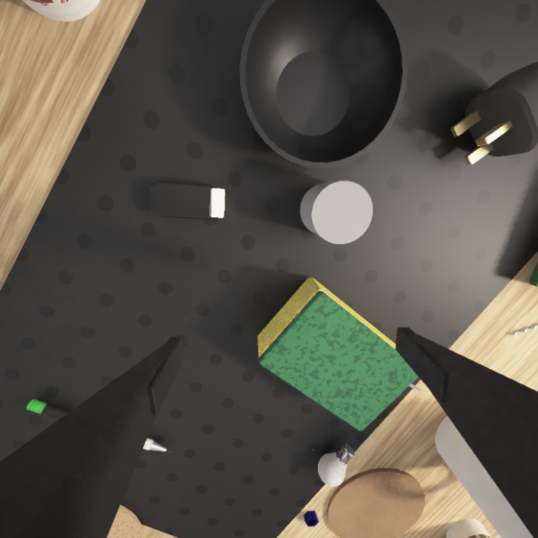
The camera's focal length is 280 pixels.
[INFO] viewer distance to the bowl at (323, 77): 0.179m
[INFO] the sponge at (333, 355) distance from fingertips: 0.068m
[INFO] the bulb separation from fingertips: 0.181m
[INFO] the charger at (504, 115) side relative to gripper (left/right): Right
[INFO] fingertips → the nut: 0.261m
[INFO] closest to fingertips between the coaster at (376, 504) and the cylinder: The cylinder
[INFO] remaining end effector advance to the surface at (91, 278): 0.072m
